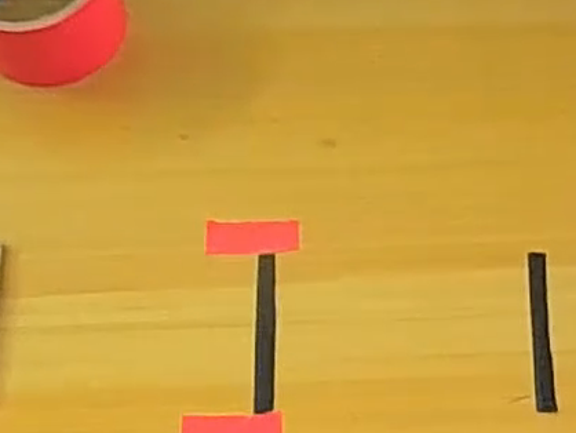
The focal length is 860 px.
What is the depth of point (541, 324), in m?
0.428
